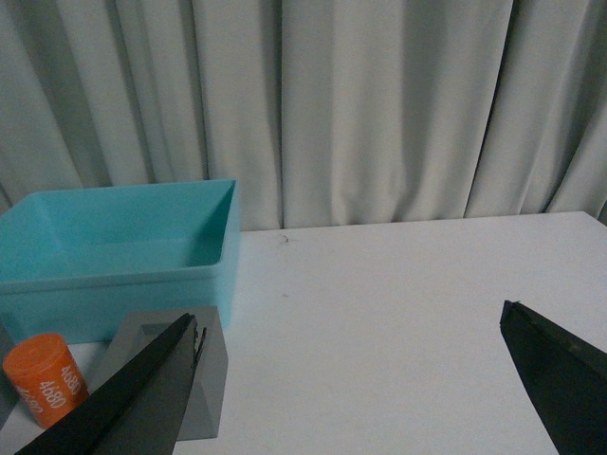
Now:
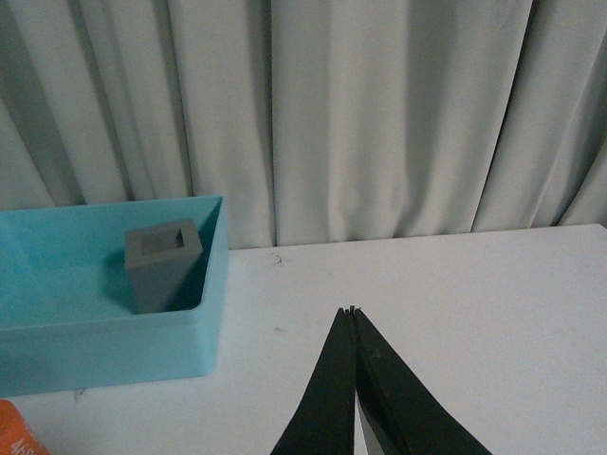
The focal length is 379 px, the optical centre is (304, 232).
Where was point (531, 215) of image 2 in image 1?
[519, 203]
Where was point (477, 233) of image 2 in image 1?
[469, 219]
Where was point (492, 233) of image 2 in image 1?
[483, 219]
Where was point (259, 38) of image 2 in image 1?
[271, 36]
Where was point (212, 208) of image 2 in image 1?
[227, 189]
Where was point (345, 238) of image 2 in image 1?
[347, 222]
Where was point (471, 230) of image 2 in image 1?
[464, 216]
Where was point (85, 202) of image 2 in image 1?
[112, 184]
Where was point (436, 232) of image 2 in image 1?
[432, 217]
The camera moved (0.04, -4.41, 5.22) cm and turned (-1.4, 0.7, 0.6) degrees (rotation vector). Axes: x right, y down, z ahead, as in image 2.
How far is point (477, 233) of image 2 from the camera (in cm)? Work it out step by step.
Same point in image 1: (469, 219)
Lens distortion: small
Corrected for the turn = (469, 219) rotated by (1.4, -0.7, -0.6) degrees = (464, 208)
Parallax in y = 208 - 233 = -25 px
Pixels from centre = 208 - 232 = -24 px
Depth = (focal length * move down - pixels from centre * move ahead) / parallax = (379 * (-4.41) - (-24) * 5.22) / (-25) = (-1671.39 - (-125.28)) / (-25) = -1546.11 / (-25) = 61.8 cm
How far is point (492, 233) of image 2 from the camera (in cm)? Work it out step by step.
Same point in image 1: (483, 219)
Lens distortion: small
Corrected for the turn = (483, 219) rotated by (1.4, -0.7, -0.6) degrees = (477, 208)
Parallax in y = 208 - 233 = -25 px
Pixels from centre = 208 - 232 = -24 px
Depth = (focal length * move down - pixels from centre * move ahead) / parallax = (379 * (-4.41) - (-24) * 5.22) / (-25) = (-1671.39 - (-125.28)) / (-25) = -1546.11 / (-25) = 61.8 cm
